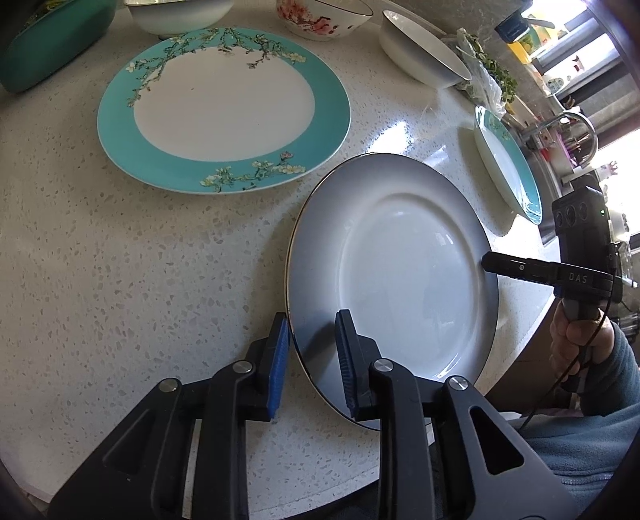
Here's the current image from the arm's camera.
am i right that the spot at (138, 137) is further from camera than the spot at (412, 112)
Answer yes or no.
no
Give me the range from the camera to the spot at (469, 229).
0.172 meters
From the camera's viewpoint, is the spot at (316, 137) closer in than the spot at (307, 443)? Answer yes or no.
no
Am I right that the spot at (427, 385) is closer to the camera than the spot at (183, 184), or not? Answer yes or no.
yes
